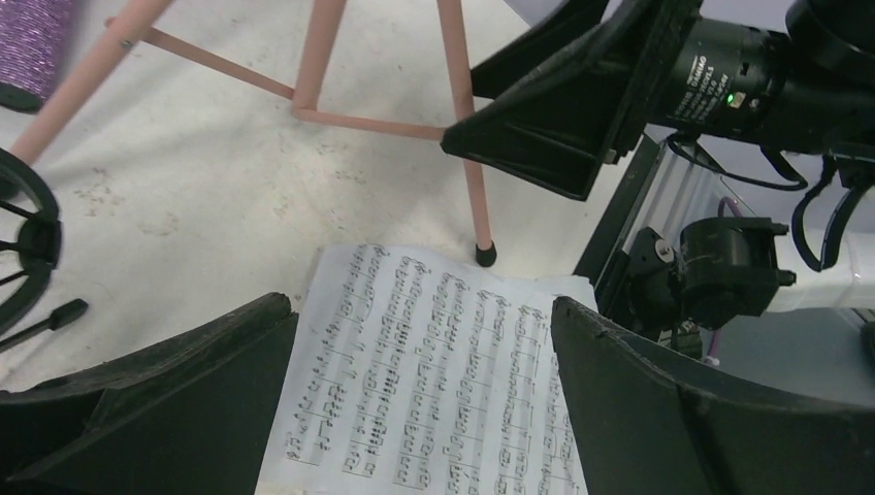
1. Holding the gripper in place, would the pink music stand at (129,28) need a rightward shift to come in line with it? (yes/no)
yes
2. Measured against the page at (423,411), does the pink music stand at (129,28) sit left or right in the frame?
left
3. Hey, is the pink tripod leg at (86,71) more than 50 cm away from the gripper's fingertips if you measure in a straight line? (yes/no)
no
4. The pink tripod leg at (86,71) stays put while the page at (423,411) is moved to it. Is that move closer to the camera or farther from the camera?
closer
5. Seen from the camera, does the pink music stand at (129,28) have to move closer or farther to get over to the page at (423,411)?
farther
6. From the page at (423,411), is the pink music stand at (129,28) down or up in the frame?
up
